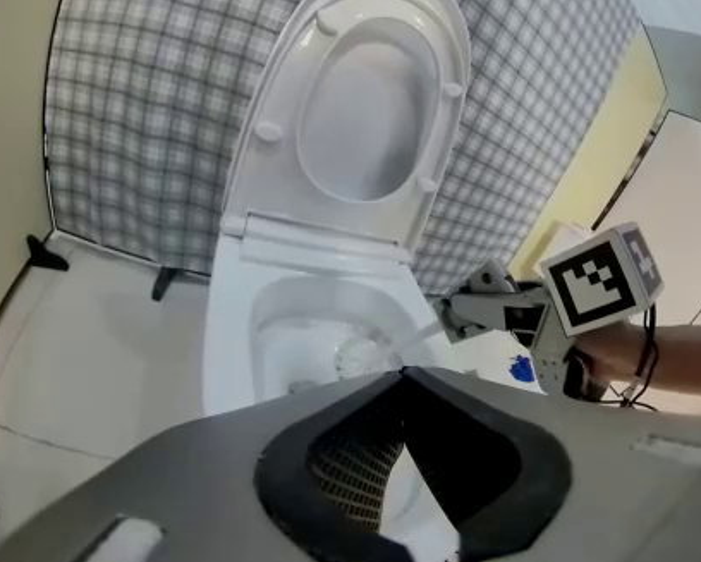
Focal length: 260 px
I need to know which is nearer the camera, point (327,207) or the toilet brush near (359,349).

point (327,207)

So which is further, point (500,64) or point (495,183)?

point (495,183)

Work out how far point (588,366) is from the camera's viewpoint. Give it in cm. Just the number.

17.5

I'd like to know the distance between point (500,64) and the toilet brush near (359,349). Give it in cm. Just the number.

88.7

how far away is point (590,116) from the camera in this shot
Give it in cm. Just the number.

68.2

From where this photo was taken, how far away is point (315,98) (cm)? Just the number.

37.5

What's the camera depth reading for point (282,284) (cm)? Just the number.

41.9

